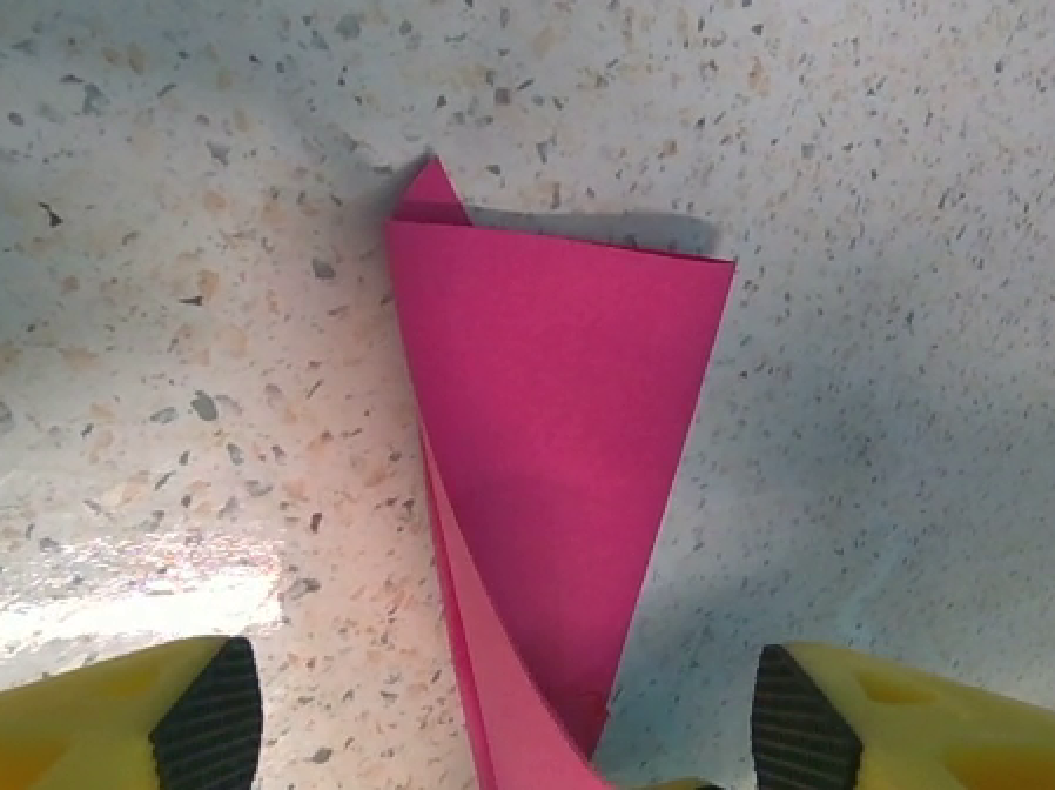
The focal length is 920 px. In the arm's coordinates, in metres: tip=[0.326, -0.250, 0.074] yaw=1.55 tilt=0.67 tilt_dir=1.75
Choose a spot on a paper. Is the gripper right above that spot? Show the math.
Paper: pixel (553, 349)
Going straight down, the gripper lands at: (254, 458)
Gap right in the image ≈ 0.056 m
Gap up in the image ≈ 0.006 m
Image right, in the arm's axes = (cos(yaw), sin(yaw)) = (cos(1.55), sin(1.55)) = (0.021, 1.000)
Image up, in the arm's axes = (-sin(yaw), cos(yaw)) = (-1.000, 0.021)
Move = gap right · image right + gap up · image up = 0.056 · (0.021, 1.000) + 0.006 · (-1.000, 0.021) = (-0.005, 0.056) m
Goal = tip + move = (0.326, -0.250) + (-0.005, 0.056) = (0.321, -0.194) m
Distance to move = √((-0.005)² + 0.056²) = 0.056 m
Lined up (within 0.02 m)? 0.056 ≥ 0.02, so no
